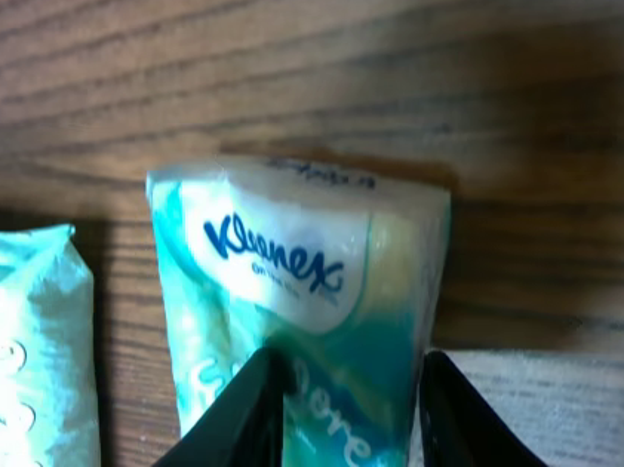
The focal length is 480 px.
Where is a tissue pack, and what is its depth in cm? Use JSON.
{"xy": [301, 242], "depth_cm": 7.6}
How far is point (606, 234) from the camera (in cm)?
8.8
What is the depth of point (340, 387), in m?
0.08
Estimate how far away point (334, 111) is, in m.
0.10
